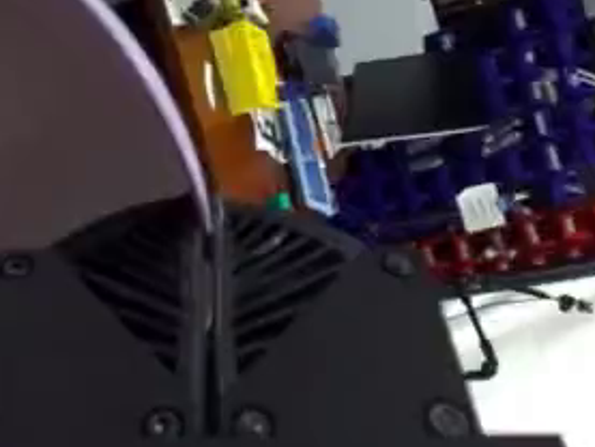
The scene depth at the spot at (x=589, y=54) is three hundred eighty-six centimetres.
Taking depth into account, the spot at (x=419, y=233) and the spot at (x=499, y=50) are one hundred one centimetres apart.
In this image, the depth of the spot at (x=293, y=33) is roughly two hundred forty-one centimetres.
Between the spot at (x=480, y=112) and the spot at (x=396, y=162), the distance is one hundred twenty-nine centimetres.
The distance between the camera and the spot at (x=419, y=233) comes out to four hundred twenty-two centimetres.
